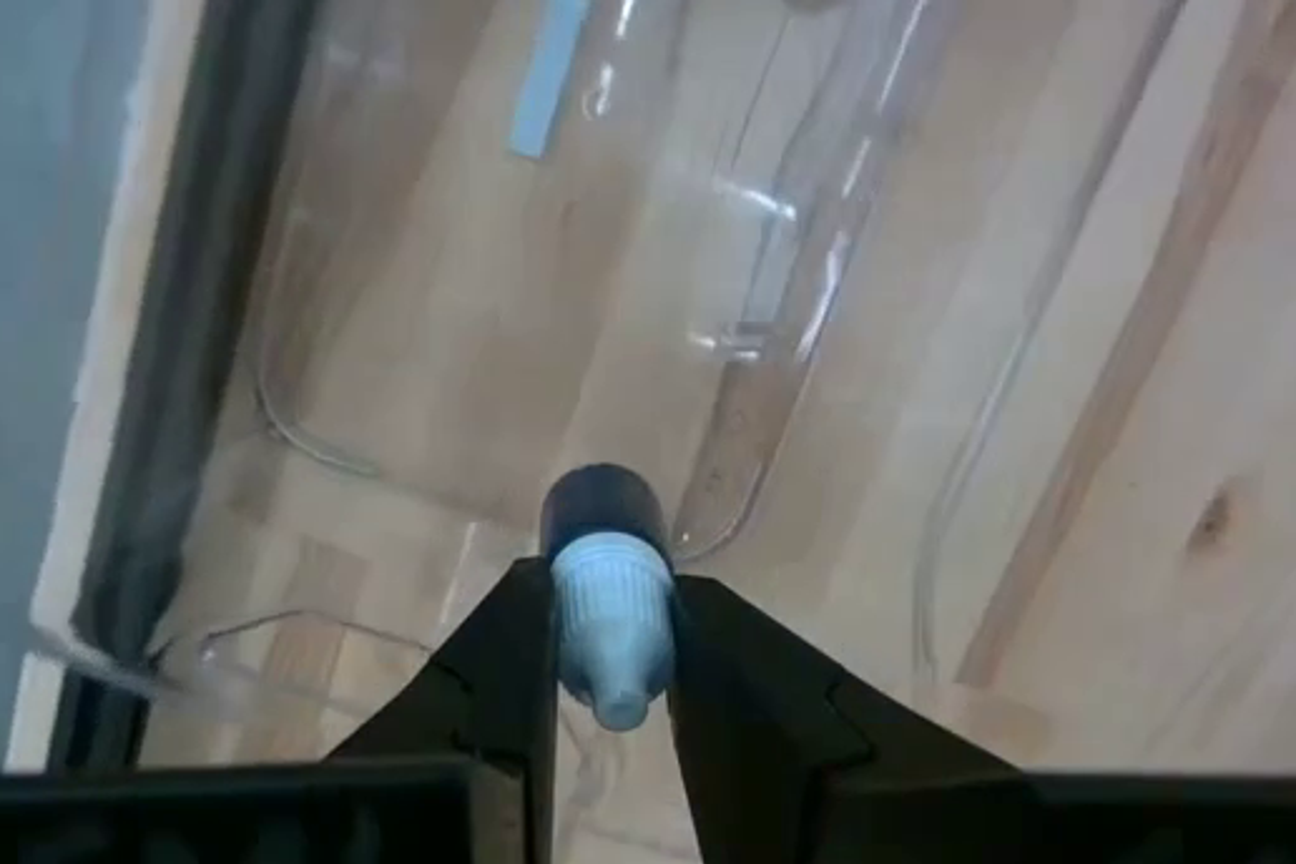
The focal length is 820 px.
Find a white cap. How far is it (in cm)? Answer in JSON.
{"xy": [609, 568], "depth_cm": 10.0}
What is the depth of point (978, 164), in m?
0.207
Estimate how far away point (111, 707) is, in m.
0.246
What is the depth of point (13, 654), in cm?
25.1
